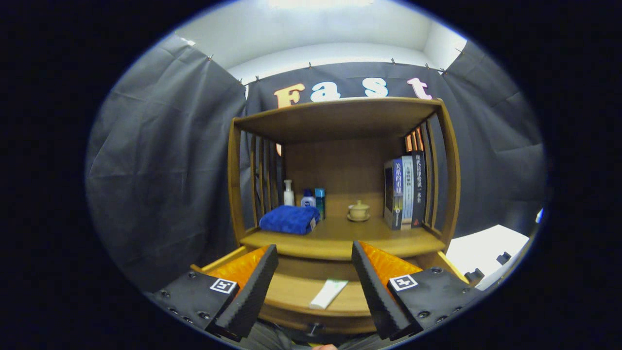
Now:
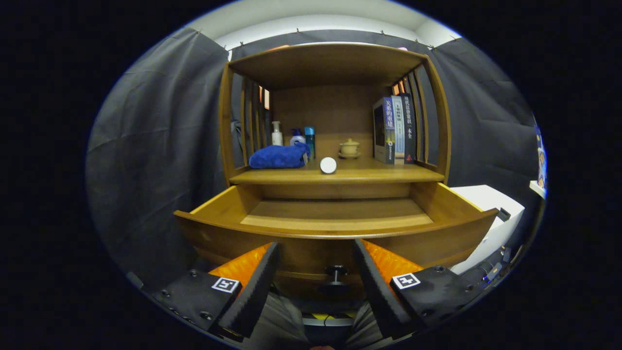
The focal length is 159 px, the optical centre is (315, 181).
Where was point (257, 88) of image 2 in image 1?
[267, 144]
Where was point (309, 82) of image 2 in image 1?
[319, 141]
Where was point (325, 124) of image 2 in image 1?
[336, 181]
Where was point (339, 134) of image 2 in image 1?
[350, 195]
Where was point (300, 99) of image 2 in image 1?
[312, 156]
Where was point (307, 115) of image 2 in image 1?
[319, 171]
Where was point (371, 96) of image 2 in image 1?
[383, 150]
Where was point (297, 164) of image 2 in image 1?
[304, 231]
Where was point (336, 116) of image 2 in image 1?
[347, 174]
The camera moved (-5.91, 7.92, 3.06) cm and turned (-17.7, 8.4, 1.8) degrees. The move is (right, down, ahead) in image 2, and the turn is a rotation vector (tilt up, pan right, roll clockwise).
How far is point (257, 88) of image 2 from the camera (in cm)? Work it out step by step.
In image 1: (267, 144)
Lens distortion: too large to triangulate
Depth ~ 52.2 cm
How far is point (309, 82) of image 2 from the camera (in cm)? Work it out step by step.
In image 1: (319, 141)
Lens distortion: too large to triangulate
Depth ~ 55.7 cm
